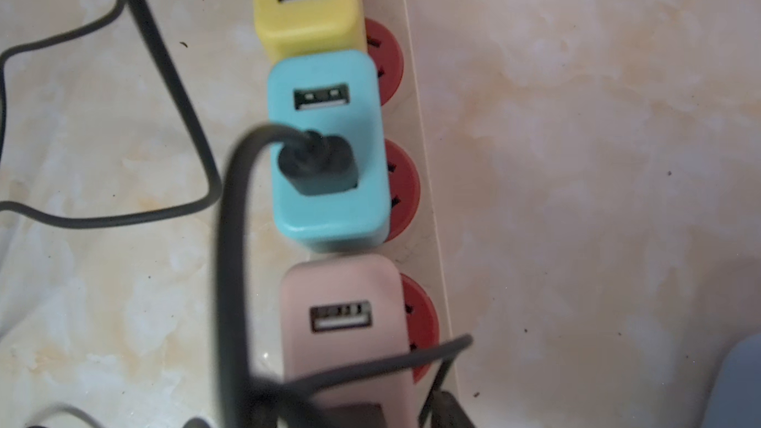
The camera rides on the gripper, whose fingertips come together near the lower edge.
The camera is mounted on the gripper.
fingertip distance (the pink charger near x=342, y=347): 3.2 cm
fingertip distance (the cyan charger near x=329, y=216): 5.2 cm
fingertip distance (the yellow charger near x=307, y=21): 9.3 cm
